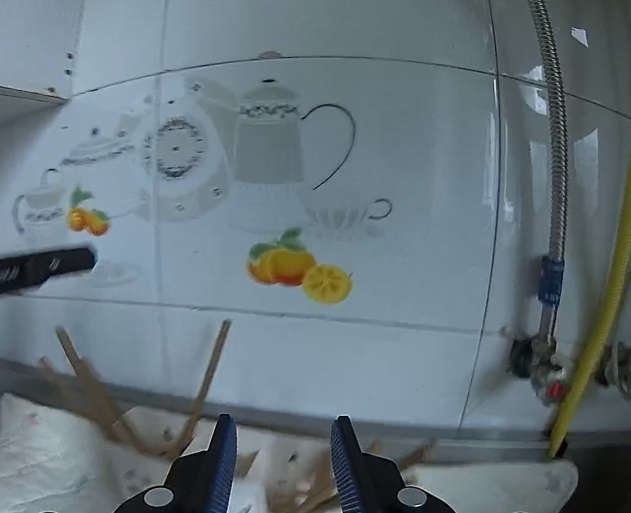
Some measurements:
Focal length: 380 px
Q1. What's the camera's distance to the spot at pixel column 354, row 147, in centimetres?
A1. ~33 centimetres

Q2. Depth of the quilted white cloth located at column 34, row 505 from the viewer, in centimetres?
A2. ~28 centimetres

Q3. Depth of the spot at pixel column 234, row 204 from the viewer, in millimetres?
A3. ~354 millimetres

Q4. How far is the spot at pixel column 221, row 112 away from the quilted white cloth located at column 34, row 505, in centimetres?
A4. ~49 centimetres

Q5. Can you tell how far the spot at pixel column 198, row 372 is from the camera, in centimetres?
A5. ~39 centimetres

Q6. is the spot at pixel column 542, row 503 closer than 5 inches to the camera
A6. no

